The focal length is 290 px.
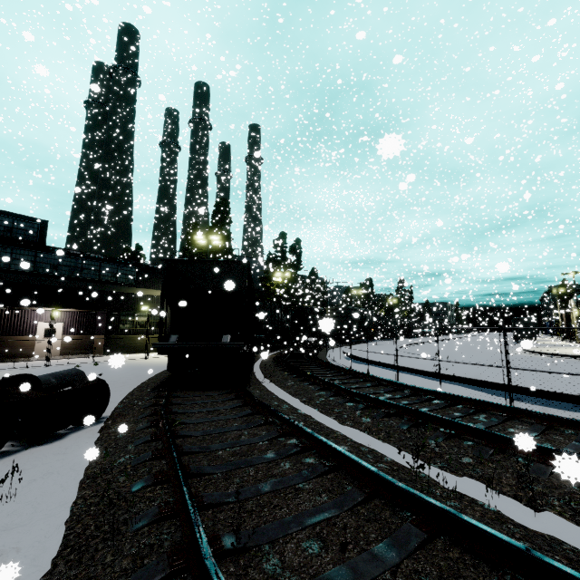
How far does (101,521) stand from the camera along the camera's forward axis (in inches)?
119

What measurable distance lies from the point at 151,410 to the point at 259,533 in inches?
188

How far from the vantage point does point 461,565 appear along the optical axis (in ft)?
7.84

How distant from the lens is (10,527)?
9.82 feet

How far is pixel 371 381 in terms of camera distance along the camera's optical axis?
1077 cm

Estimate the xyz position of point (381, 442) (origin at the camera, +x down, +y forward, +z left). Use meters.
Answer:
(2.78, 5.29, -1.66)

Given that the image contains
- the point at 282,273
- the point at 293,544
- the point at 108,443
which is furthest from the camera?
the point at 282,273

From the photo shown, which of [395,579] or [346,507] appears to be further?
[346,507]

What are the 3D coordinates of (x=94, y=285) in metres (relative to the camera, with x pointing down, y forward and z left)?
(-0.38, 22.22, 14.96)

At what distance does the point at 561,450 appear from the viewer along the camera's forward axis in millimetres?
4043

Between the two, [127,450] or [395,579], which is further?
[127,450]

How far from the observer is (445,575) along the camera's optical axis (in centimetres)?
230

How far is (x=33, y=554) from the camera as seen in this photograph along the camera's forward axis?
8.68 ft

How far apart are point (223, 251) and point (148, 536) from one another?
3805cm

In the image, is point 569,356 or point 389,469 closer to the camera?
point 389,469

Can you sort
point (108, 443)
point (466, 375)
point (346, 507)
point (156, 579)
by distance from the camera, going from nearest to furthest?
point (156, 579) → point (346, 507) → point (108, 443) → point (466, 375)

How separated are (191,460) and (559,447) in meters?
6.01

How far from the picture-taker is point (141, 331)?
81.1 ft

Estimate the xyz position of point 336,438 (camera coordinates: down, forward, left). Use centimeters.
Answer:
(274, 536, -86)

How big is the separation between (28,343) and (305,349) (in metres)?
21.2

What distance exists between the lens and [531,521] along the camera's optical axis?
3.10 metres

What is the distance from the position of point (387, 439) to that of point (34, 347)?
82.9ft

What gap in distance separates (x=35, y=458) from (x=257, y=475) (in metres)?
3.71
